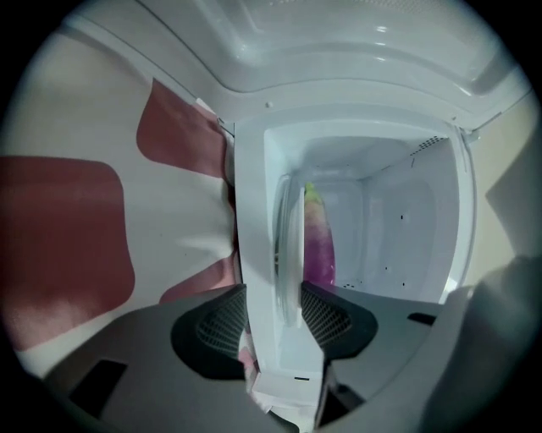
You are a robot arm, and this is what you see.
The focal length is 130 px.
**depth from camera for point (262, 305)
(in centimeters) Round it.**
11

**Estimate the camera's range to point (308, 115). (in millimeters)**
76

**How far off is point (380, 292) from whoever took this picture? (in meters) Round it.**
0.20

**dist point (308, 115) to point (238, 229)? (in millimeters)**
105

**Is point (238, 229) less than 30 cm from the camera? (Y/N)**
Y

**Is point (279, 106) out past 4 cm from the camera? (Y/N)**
Y

